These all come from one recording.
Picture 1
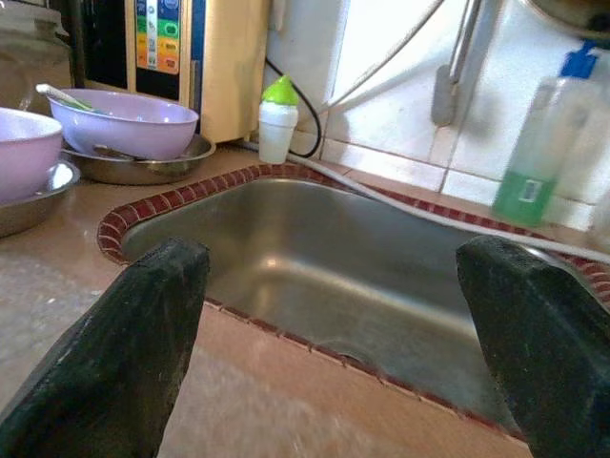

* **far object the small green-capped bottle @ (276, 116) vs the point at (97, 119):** small green-capped bottle @ (276, 116)
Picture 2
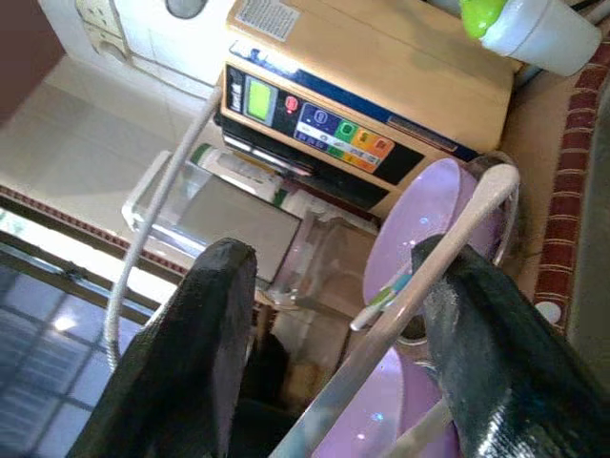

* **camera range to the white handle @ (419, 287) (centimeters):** 8.1
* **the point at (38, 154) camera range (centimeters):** 95.2
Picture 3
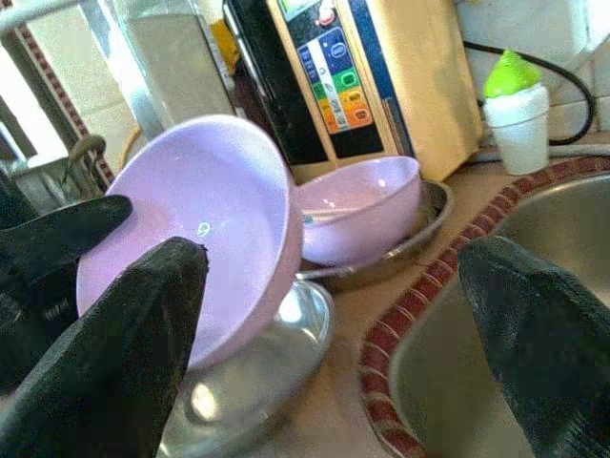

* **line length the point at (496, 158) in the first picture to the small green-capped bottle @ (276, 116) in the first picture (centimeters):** 30.0
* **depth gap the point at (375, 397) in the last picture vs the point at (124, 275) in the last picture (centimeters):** 13.7
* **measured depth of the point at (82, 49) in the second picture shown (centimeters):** 84.8
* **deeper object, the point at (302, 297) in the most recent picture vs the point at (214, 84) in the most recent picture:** point at (214, 84) in the most recent picture
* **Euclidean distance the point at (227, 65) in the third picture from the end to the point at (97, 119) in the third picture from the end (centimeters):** 19.5
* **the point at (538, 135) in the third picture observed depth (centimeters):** 35.8
